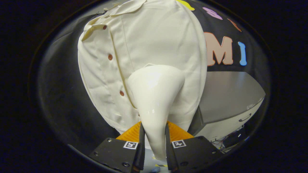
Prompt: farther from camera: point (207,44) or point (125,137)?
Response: Point (207,44).

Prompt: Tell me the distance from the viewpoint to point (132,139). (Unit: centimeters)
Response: 7.3 centimetres.

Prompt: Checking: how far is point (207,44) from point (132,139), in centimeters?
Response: 58.8 centimetres.

